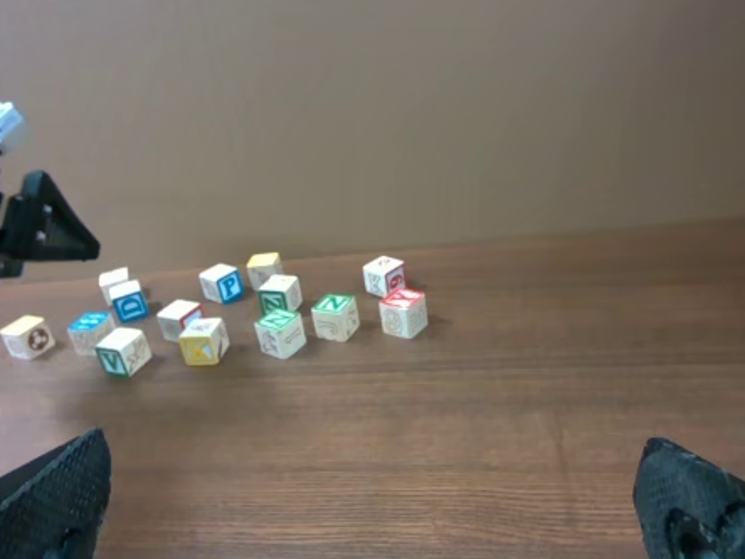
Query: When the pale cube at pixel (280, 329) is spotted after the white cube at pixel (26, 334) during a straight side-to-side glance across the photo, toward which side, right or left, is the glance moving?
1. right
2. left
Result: 1
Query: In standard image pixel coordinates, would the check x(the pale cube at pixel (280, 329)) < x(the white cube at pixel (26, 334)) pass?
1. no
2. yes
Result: 1
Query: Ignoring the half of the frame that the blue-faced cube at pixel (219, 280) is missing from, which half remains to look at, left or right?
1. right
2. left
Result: 2
